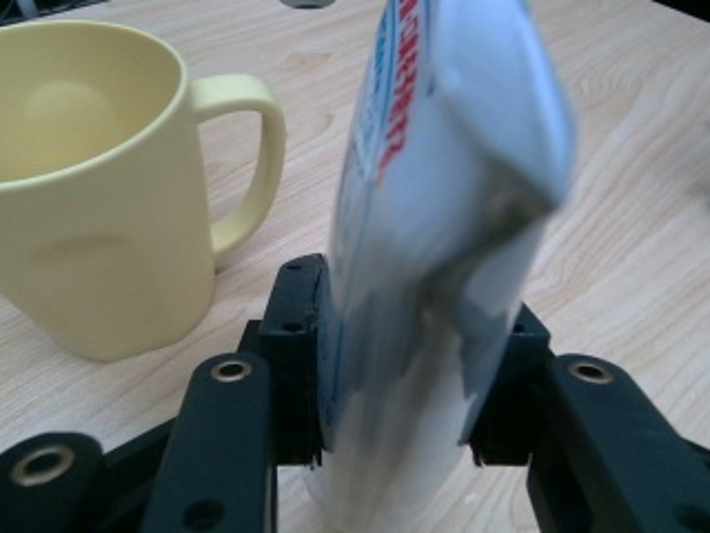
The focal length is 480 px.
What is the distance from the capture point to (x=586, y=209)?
26.7cm

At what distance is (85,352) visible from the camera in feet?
0.602

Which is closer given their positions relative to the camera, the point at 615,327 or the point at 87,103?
the point at 87,103

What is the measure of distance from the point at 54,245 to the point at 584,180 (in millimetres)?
267

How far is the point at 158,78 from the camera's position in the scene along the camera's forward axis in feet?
0.536

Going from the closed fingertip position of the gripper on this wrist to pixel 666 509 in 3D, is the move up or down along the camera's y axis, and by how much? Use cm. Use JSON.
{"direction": "down", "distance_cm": 1.6}

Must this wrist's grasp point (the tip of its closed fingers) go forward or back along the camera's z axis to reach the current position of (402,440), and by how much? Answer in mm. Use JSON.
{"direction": "back", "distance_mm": 41}

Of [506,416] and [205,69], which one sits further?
[205,69]

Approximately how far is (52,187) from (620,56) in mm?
406

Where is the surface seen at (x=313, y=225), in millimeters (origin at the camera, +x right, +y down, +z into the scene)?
(-21, -21, 245)

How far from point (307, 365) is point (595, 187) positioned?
0.253 meters

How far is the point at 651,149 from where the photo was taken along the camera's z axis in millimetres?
303

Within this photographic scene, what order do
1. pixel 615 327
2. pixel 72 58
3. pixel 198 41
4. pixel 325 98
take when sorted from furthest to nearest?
pixel 198 41, pixel 325 98, pixel 615 327, pixel 72 58

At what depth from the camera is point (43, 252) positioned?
0.129 metres

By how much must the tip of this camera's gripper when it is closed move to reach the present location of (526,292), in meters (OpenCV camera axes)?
(0.075, 0.004, 0.115)

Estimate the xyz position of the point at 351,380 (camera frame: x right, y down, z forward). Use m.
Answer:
(-0.001, 0.016, 0.069)

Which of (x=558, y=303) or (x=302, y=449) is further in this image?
(x=558, y=303)

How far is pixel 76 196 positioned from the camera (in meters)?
0.119

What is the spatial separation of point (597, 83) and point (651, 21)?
129mm

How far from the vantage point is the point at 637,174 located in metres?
0.288

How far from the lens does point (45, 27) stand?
158 mm

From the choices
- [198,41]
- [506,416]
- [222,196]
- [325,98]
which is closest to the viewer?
[506,416]

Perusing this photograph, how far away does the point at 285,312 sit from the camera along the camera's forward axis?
0.086m

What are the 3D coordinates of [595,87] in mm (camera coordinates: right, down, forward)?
(169, -126, 345)

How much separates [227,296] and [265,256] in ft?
0.092

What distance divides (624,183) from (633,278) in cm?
7.2

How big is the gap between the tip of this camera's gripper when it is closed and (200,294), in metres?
0.105
